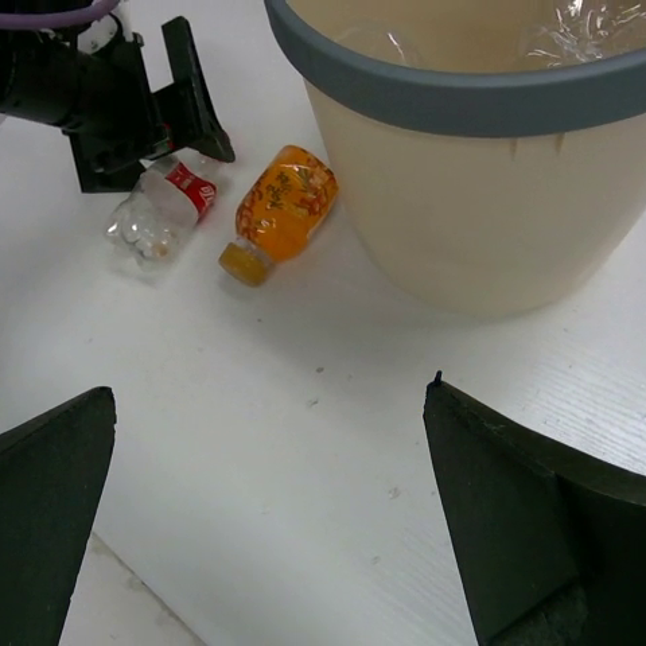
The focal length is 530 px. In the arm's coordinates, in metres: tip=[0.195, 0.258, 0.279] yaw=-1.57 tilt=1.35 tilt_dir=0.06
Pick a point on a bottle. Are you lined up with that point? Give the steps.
Bottle: at (292, 195)
Spot straight below the gripper: (373, 516)
Offset right in the image: about -0.039 m
Offset up in the image: about 0.242 m
Image right, in the arm's axes = (cos(yaw), sin(yaw)) = (cos(-1.57), sin(-1.57)) = (0.001, -1.000)
Image up, in the arm's axes = (-sin(yaw), cos(yaw)) = (1.000, 0.001)
Move = offset right * image right + offset up * image up = -0.039 * (0.001, -1.000) + 0.242 * (1.000, 0.001) = (0.242, 0.039) m
Target = tip + move = (0.195, 0.258) + (0.242, 0.039) = (0.437, 0.297) m
Distance to move = sqrt(0.242^2 + 0.039^2) = 0.245 m
Lined up (within 0.02 m)? 0.245 >= 0.02, so no
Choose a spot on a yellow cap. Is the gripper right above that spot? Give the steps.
Yellow cap: at (248, 263)
Spot straight below the gripper: (373, 516)
Offset right in the image: about -0.082 m
Offset up in the image: about 0.197 m
Image right, in the arm's axes = (cos(yaw), sin(yaw)) = (cos(-1.57), sin(-1.57)) = (0.001, -1.000)
Image up, in the arm's axes = (-sin(yaw), cos(yaw)) = (1.000, 0.001)
Move = offset right * image right + offset up * image up = -0.082 * (0.001, -1.000) + 0.197 * (1.000, 0.001) = (0.197, 0.082) m
Target = tip + move = (0.195, 0.258) + (0.197, 0.082) = (0.392, 0.340) m
Distance to move = sqrt(0.197^2 + 0.082^2) = 0.213 m
Lined up (within 0.02 m)? 0.213 >= 0.02, so no
